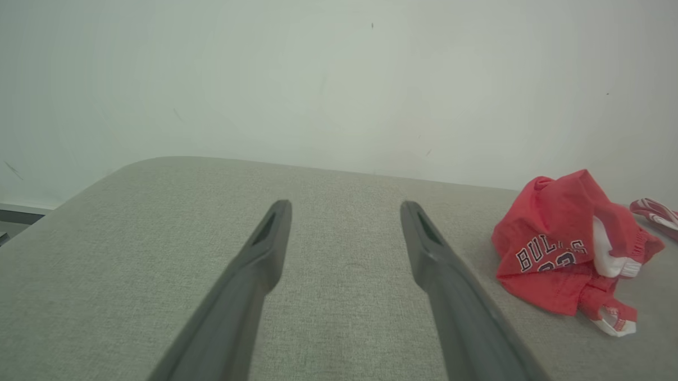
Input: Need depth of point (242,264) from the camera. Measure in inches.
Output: 3.0
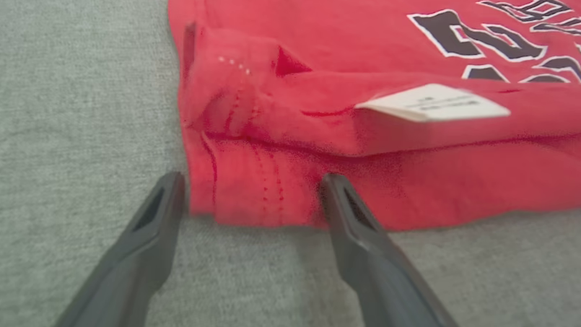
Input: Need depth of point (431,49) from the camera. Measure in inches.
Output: 7.5
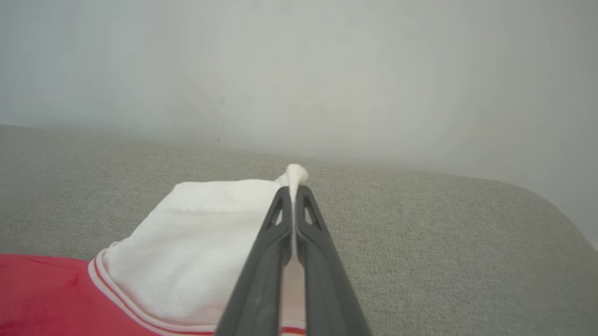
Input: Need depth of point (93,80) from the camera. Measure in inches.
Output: 17.7
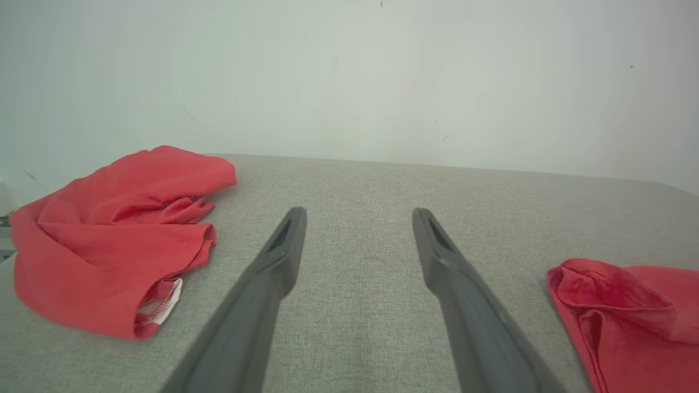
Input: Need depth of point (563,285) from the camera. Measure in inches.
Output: 8.4
